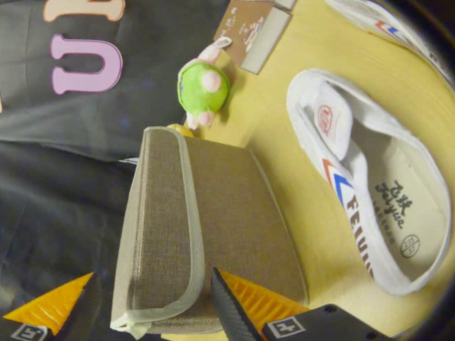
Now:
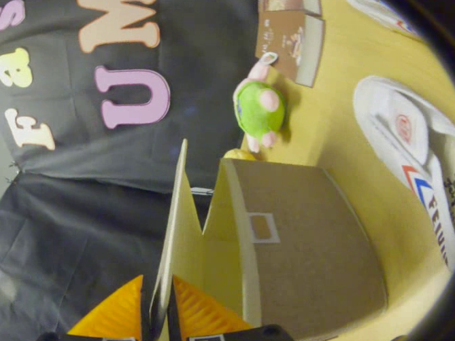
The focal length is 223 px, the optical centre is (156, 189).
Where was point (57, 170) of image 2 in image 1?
[2, 133]
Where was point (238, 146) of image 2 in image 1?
[181, 122]
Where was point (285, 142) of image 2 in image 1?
[222, 122]
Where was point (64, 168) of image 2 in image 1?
[9, 131]
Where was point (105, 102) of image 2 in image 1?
[56, 69]
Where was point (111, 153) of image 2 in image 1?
[56, 118]
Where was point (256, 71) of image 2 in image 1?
[206, 53]
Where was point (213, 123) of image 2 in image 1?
[166, 98]
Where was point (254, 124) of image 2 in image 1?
[193, 102]
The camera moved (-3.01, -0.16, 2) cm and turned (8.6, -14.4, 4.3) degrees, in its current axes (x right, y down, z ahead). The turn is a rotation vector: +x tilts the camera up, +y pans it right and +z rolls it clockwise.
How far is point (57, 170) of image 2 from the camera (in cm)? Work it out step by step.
In image 1: (2, 133)
Lens distortion: too large to triangulate
Depth by eye ≈ 136.4 cm
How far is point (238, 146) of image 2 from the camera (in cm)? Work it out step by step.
In image 1: (181, 122)
Lens distortion: too large to triangulate
Depth by eye ≈ 94.5 cm
